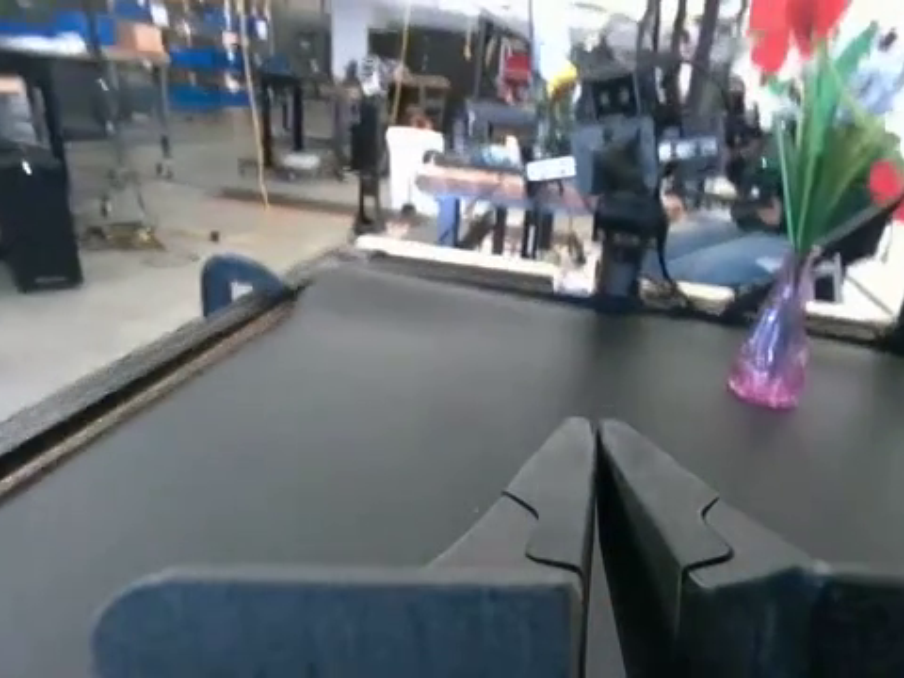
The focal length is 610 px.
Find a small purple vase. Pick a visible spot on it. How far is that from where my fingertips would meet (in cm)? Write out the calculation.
Where the fingertips would meet: at (599, 450), depth: about 11.0 cm
Small purple vase: at (767, 383), depth: about 56.8 cm
Forward = object depth - fingertip depth = 56.8 - 11.0 = 45.8 cm
Right of the fingertips: about 20.0 cm
Down from the fingertips: about 1.8 cm
Total distance = sqrt(forward^2 + right^2 + down^2) = sqrt(45.8^2 + 20.0^2 + 1.8^2) = 50.0 cm
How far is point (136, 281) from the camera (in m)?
3.065
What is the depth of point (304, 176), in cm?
533.7
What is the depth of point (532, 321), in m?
0.704
